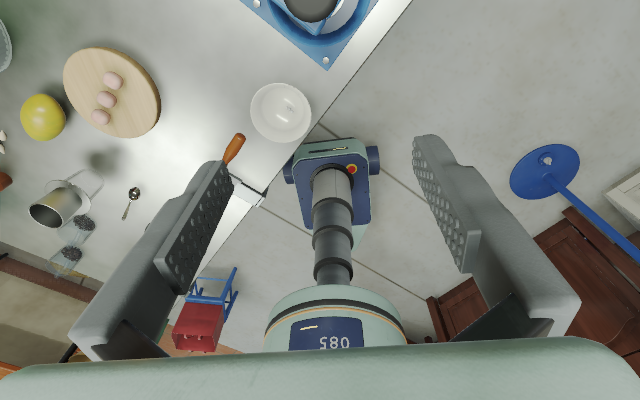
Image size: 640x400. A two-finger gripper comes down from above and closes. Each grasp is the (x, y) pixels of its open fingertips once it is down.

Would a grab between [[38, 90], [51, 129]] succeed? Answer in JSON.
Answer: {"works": false, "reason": "finger_hits_object"}

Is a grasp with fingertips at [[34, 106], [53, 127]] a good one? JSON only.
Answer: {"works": false, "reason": "too_narrow"}

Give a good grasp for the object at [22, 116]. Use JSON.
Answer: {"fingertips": [[25, 96], [61, 136]]}

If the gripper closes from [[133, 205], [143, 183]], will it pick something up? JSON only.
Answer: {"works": false, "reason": "blocked"}

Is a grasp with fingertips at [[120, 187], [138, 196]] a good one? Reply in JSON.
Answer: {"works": false, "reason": "slips"}

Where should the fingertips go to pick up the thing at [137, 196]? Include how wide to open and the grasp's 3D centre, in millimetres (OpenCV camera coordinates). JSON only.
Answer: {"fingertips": [[121, 183], [149, 201]], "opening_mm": 76, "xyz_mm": [-468, -18, 773]}

